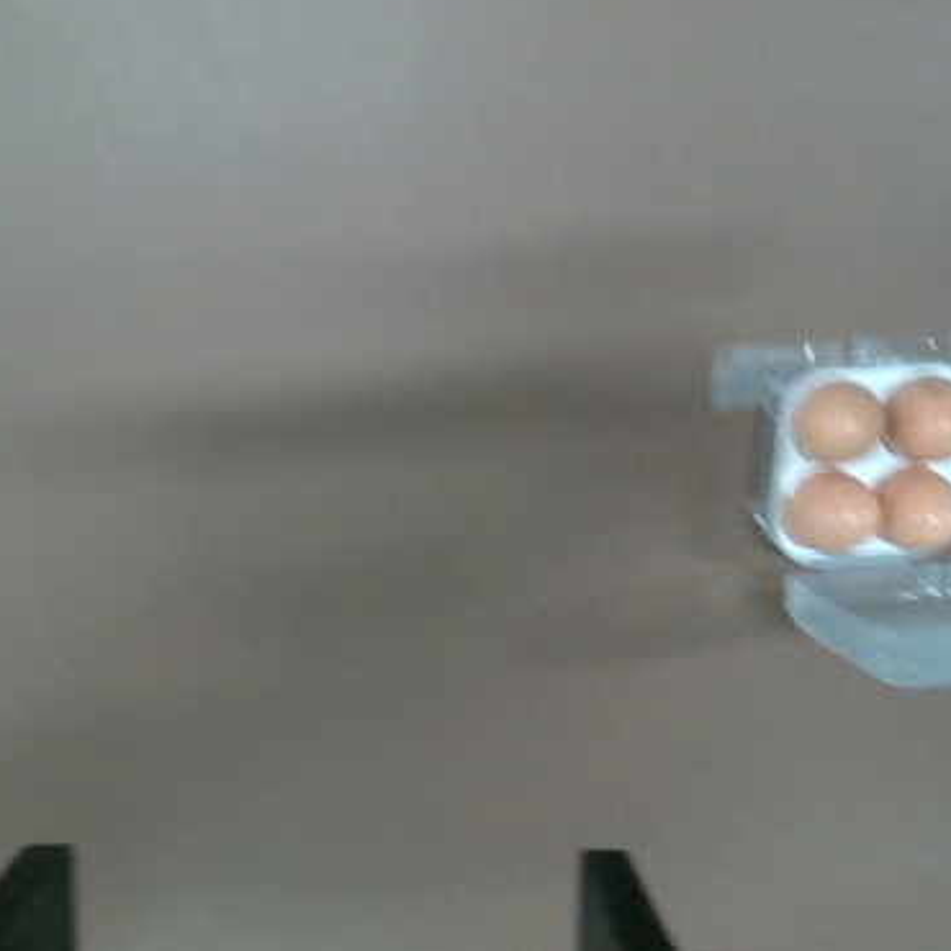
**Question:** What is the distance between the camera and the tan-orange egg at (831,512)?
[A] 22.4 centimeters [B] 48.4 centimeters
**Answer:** B

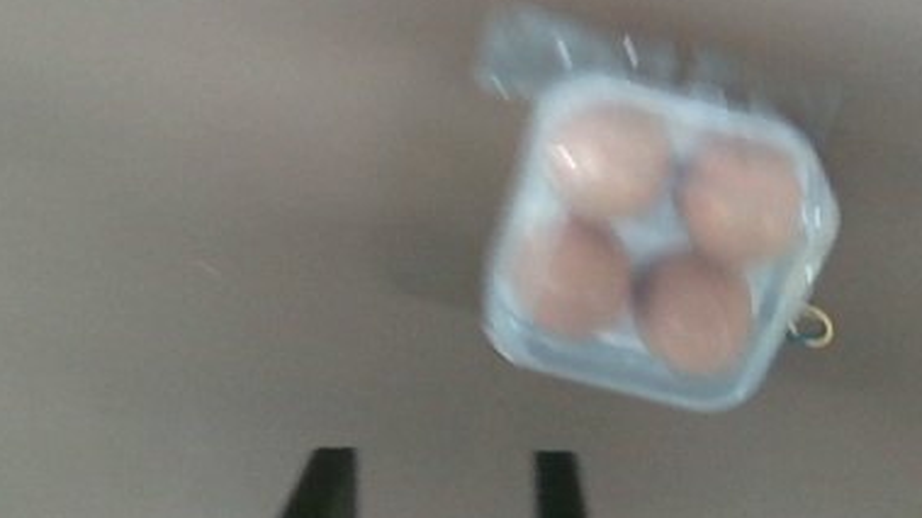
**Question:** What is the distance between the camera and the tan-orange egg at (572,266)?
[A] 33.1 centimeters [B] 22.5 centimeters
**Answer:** A

